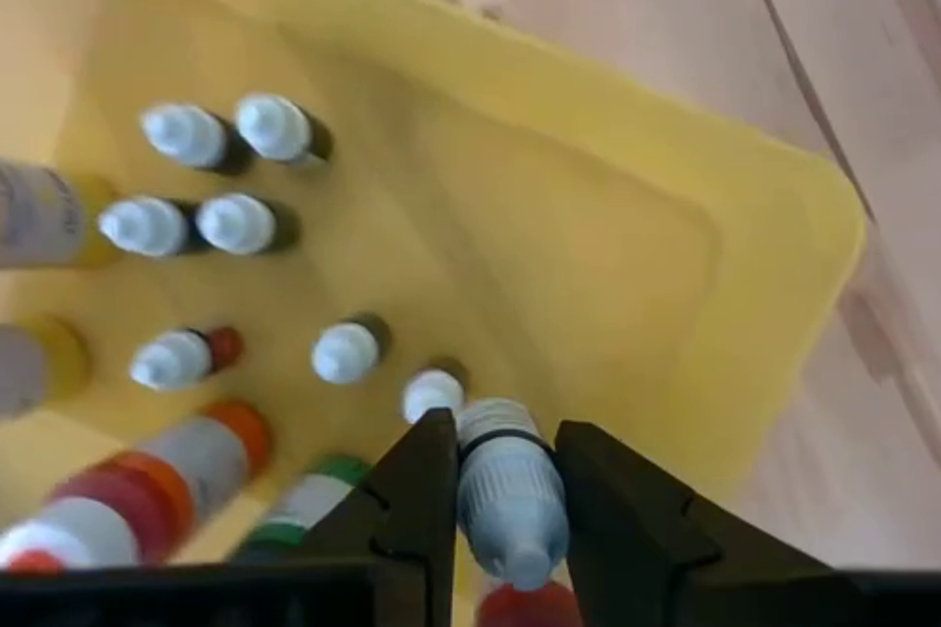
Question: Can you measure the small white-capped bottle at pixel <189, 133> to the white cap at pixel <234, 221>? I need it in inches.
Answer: Approximately 1.1 inches

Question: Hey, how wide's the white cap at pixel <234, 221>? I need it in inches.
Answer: Approximately 0.9 inches

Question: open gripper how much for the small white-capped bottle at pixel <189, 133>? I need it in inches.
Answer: Approximately 0.7 inches

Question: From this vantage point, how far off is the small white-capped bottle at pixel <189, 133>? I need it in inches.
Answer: Approximately 7.0 inches

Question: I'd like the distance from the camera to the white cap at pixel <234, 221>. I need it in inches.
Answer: Approximately 7.0 inches

